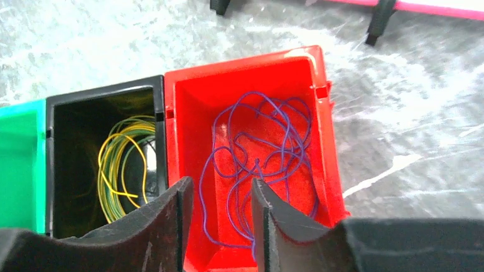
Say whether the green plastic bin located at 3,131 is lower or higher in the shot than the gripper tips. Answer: higher
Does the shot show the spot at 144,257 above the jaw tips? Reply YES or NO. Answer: NO
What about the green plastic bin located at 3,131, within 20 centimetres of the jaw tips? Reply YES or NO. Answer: NO
